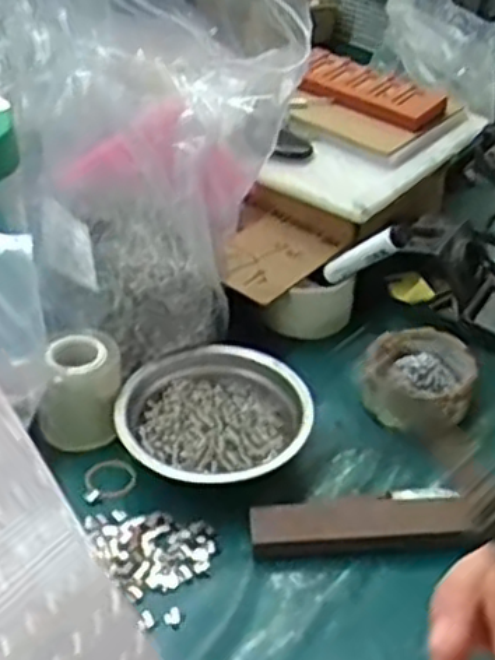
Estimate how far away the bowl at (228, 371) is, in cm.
62.7
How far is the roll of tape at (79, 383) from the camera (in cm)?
62.8
